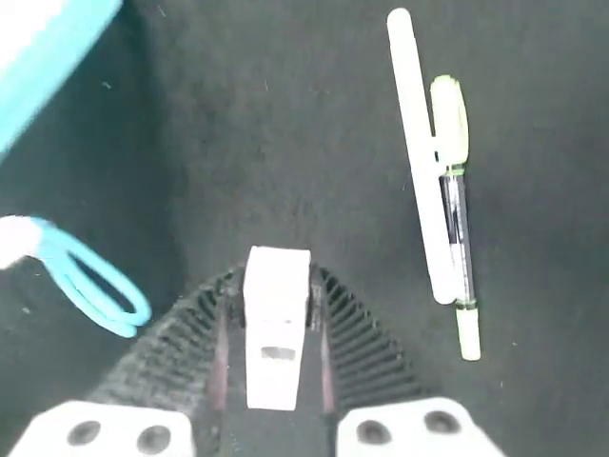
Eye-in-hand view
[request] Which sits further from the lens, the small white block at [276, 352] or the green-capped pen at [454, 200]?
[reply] The green-capped pen
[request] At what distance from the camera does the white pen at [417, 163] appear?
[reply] Roughly 21.1 centimetres
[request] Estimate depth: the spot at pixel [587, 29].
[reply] Roughly 21.5 centimetres
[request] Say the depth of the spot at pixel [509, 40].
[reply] Roughly 21.5 centimetres
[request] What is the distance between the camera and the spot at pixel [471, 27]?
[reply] Roughly 21.5 centimetres
